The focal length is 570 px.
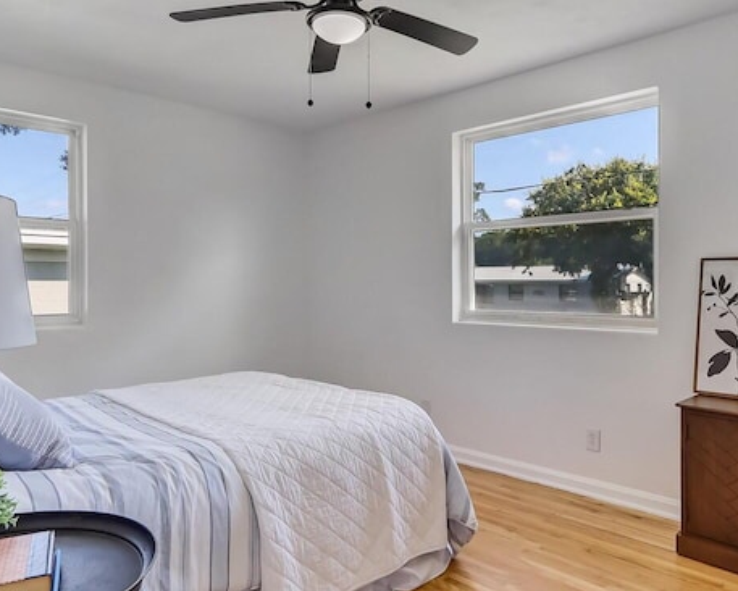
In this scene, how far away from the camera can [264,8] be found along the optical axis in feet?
6.83

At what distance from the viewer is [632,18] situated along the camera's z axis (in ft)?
8.82

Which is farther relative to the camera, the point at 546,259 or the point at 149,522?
the point at 546,259

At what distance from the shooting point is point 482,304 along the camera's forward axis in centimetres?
391

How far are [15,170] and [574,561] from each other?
3799 mm

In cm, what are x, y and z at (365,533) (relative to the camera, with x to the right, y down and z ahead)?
(-1, 88, 213)

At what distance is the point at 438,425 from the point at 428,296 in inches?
36.0

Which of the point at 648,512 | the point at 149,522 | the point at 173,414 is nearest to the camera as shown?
the point at 149,522

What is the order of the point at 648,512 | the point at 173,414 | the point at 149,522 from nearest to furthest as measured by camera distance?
the point at 149,522, the point at 173,414, the point at 648,512

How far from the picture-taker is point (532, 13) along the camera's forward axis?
2.67 metres

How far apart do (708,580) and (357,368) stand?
2.79 m

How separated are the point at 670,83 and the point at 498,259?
1466 millimetres

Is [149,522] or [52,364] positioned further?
[52,364]

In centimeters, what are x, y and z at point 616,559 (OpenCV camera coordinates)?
(110, 117, 247)

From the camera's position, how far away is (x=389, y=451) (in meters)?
2.26

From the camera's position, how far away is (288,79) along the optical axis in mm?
3645

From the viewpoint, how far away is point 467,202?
156 inches

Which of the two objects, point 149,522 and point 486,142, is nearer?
point 149,522

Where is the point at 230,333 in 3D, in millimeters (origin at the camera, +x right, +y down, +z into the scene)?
(-1075, 293, 4507)

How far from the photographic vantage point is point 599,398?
10.3 ft

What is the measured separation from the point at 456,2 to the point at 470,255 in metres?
1.77

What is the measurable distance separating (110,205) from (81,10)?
1.38m

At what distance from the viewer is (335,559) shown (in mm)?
2018
